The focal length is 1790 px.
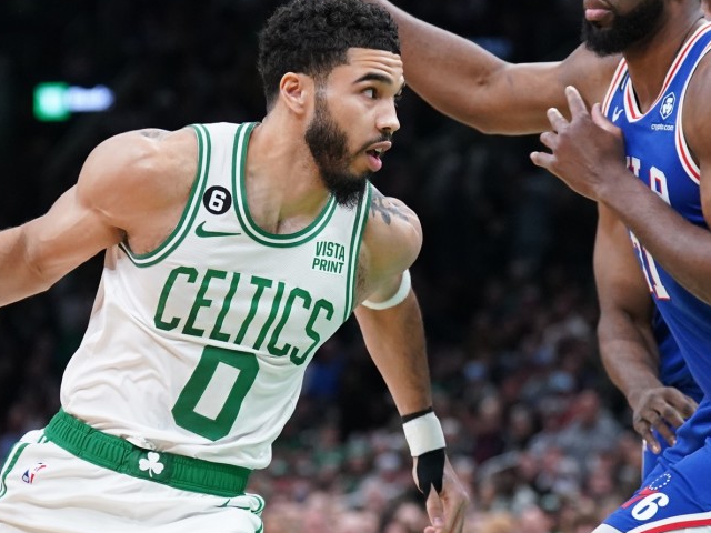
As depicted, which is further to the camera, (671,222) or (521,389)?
(521,389)

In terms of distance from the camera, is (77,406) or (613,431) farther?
(613,431)

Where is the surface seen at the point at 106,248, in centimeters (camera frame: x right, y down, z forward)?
(-72, -5, 521)

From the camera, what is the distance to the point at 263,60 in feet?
17.6

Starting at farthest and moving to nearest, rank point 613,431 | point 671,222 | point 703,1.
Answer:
1. point 613,431
2. point 703,1
3. point 671,222

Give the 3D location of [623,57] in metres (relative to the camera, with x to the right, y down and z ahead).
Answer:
(0.75, -0.59, 4.99)

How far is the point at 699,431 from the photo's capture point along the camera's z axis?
4845mm

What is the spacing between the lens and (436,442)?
5721 millimetres

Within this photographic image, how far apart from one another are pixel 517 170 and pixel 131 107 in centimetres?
591

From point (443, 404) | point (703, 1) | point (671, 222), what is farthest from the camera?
point (443, 404)

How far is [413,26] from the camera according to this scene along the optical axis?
599 cm

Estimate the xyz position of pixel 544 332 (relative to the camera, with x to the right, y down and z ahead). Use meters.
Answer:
(2.01, 0.70, 18.93)

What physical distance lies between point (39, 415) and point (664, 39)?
17019 millimetres

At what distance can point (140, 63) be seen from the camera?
26070mm

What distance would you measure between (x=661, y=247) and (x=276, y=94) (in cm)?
145

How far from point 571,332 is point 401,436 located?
2166 mm

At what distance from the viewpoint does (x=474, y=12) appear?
24.9 meters

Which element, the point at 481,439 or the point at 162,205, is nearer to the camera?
the point at 162,205

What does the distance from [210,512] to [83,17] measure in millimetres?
22952

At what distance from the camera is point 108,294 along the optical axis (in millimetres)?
5232

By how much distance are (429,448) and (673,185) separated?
1.51 meters

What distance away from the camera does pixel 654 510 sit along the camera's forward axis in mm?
4506

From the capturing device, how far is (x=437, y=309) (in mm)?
21378
